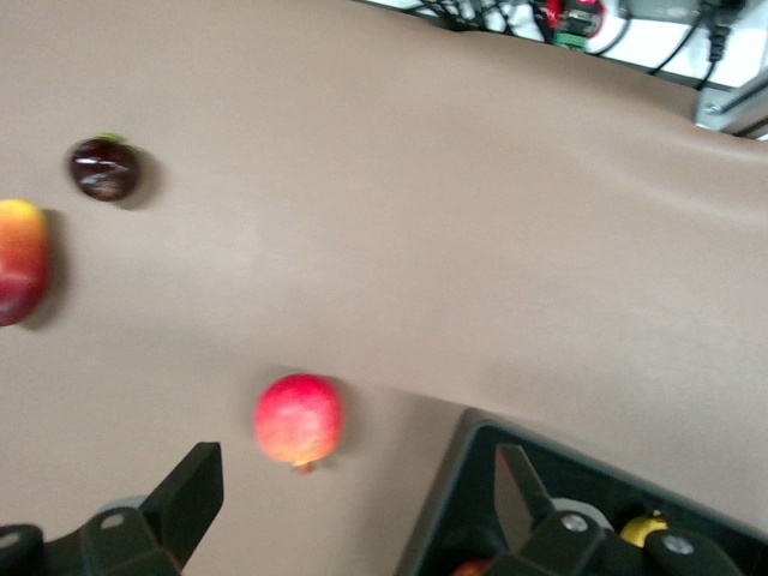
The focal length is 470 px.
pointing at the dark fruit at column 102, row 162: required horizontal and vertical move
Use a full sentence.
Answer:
Relative to where the gripper currently aims, the dark fruit at column 102, row 162 lies 252 mm to the left and 159 mm up.
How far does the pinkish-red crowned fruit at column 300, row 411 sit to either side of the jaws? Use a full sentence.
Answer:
Laterally, the pinkish-red crowned fruit at column 300, row 411 lies away from the gripper tips by 62 mm to the left.
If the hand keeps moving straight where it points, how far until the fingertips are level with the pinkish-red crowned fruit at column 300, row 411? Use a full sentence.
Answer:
The pinkish-red crowned fruit at column 300, row 411 lies ahead of the gripper tips, along the gripper axis, by 215 mm.
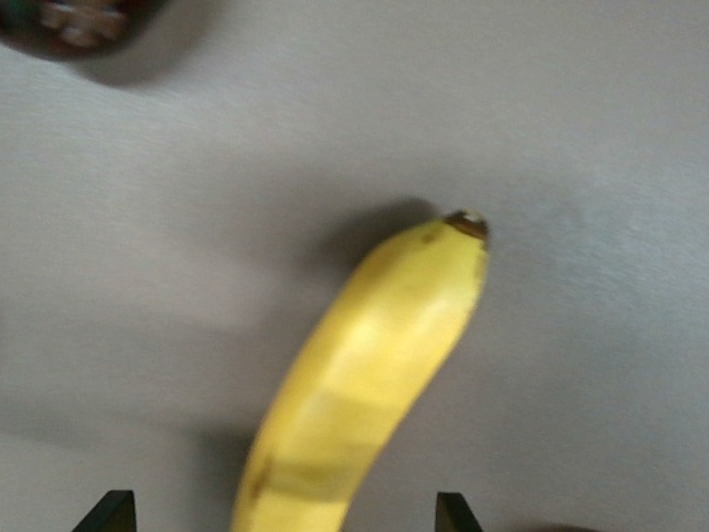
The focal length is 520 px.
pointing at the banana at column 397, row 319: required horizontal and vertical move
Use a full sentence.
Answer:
Relative to where the gripper currently aims, the banana at column 397, row 319 lies 33 mm to the right and 65 mm up.
